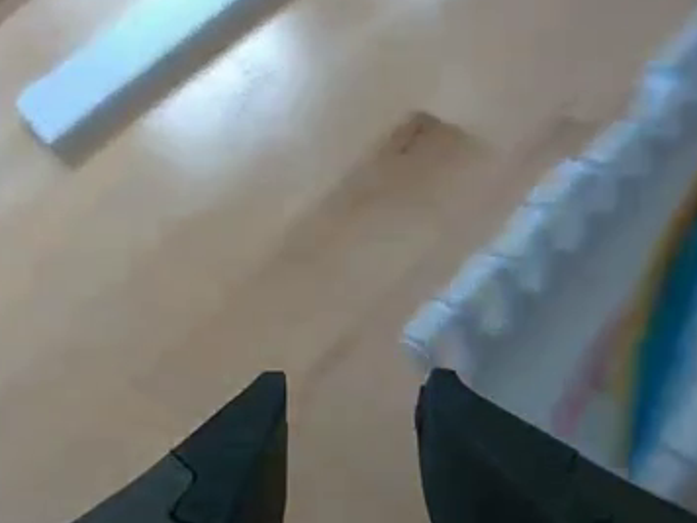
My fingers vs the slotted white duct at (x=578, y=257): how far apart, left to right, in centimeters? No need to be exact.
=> Best guess: 7 cm to the right.
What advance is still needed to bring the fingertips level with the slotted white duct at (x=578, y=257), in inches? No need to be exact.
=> Roughly 3 in ahead of the tips.
